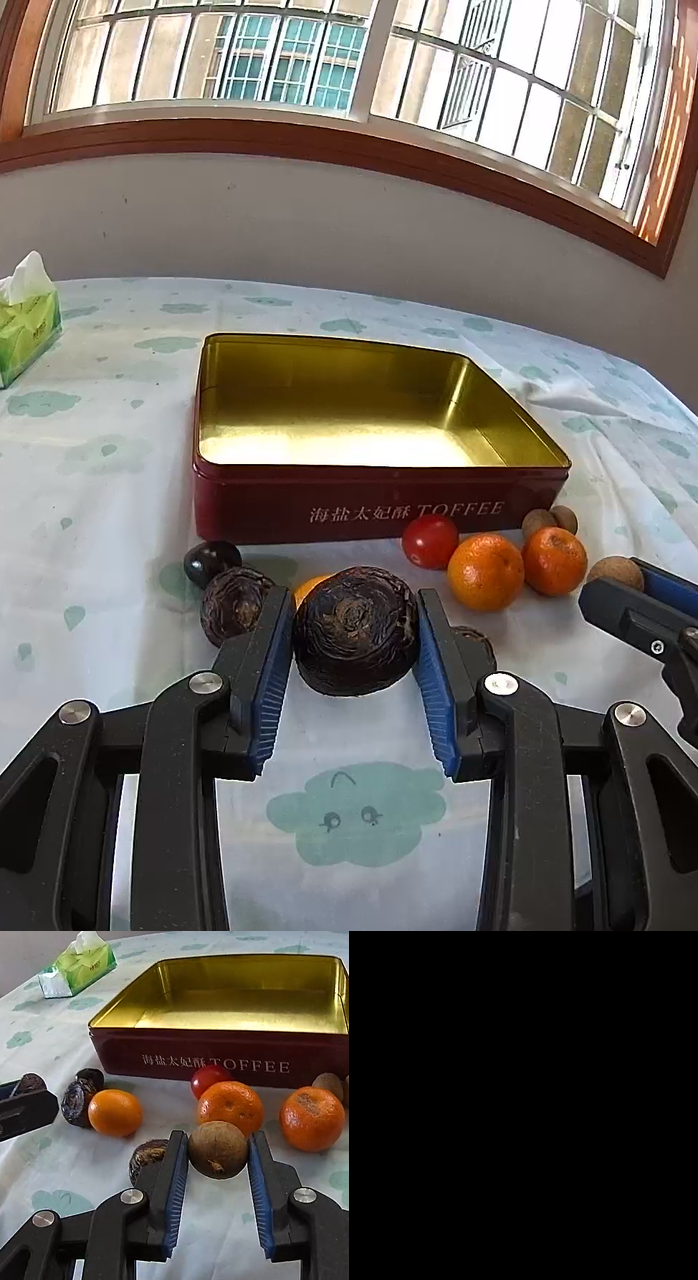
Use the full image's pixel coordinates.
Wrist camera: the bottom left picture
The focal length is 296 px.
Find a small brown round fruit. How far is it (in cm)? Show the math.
Position in the image: (219, 1156)
Edge pixels: (218, 1121), (218, 1179)
Apparent size = 1179 − 1121 = 58 px
Physical size ≈ 2.3 cm
Depth = focal length × physical size / apparent size = 296 × 2.3 / 58 = 11.7 cm
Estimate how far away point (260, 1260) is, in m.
0.127
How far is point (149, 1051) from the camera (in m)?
0.242
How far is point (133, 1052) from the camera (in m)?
0.247
